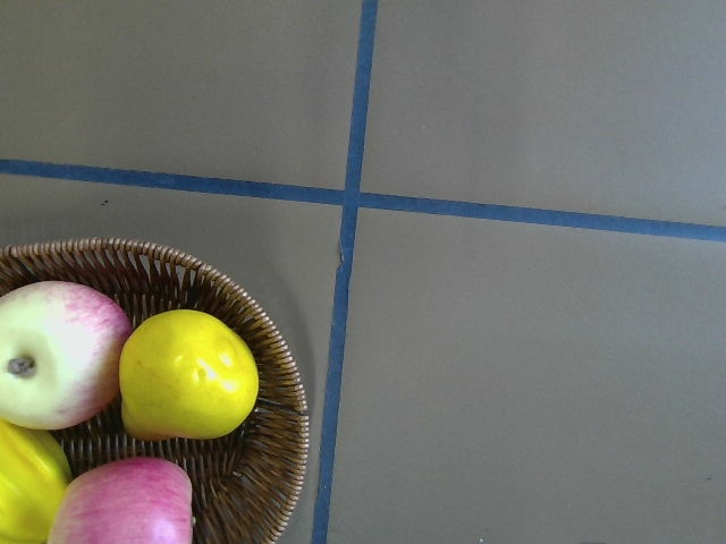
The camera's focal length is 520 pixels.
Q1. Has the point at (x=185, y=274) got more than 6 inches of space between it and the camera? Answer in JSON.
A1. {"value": true}

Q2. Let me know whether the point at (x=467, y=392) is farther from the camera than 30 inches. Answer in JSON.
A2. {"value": false}

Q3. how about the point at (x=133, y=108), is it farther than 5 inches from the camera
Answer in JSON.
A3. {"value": true}

